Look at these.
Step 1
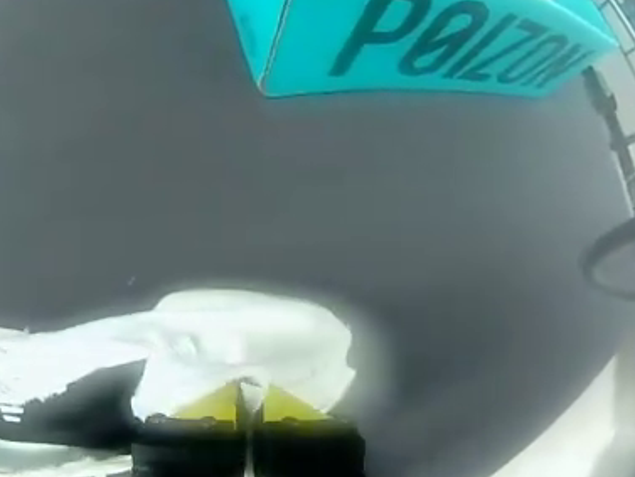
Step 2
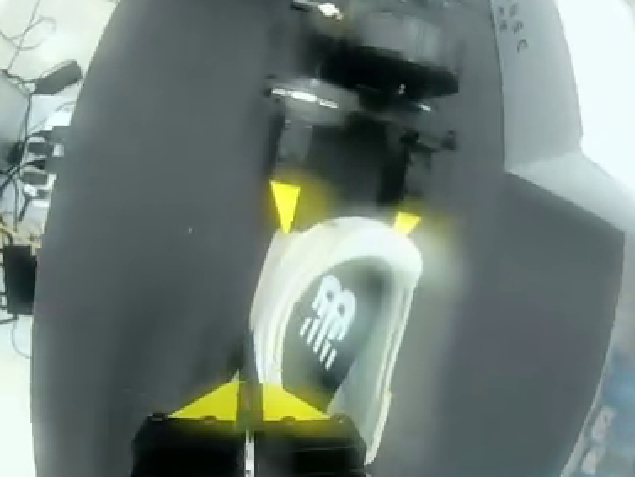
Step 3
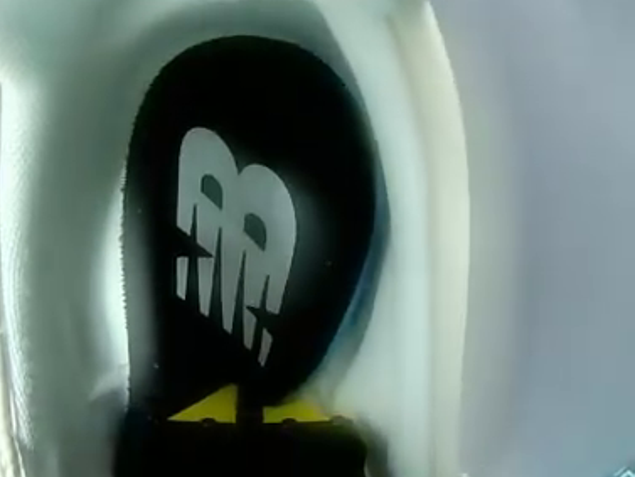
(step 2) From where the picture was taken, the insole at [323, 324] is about 23.2cm away.
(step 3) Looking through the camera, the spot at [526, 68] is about 12.1cm away.
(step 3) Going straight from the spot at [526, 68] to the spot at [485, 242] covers 7.8cm.
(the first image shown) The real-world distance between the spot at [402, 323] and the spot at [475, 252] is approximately 10.1cm.
